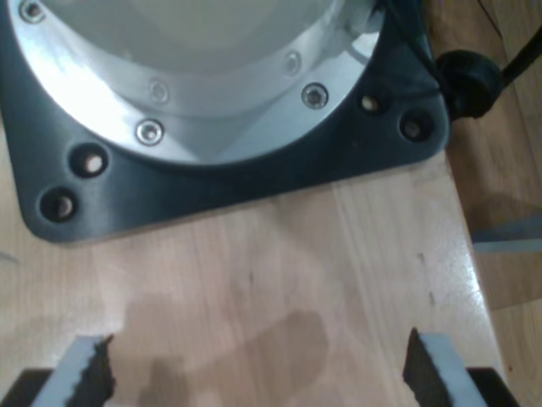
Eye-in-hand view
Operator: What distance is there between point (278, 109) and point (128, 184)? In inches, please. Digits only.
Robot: 2.2
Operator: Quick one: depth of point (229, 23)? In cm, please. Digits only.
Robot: 12.6
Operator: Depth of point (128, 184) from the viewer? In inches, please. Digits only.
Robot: 6.9
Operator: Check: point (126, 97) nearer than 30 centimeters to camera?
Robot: Yes.
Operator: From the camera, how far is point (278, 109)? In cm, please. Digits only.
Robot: 16.9
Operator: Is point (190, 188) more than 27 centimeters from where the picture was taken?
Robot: No.
